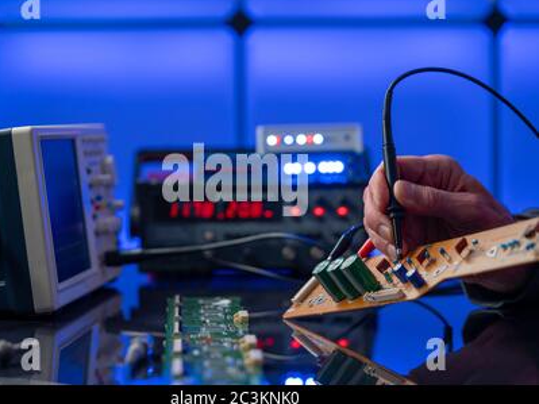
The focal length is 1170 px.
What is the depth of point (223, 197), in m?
1.185
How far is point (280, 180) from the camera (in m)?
1.175
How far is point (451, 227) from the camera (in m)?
0.924
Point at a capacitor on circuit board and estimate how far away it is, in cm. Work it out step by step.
Position in the image: (342, 280)
Endpoints: (331, 264), (354, 299)
Span in pixels = sqrt((354 - 331)^2 + (299 - 264)^2) = 42 px
Physical span: about 3.0 cm
Distance = focal length * physical span / span in pixels = 1170 * 3.0 / 42 = 83.6 cm
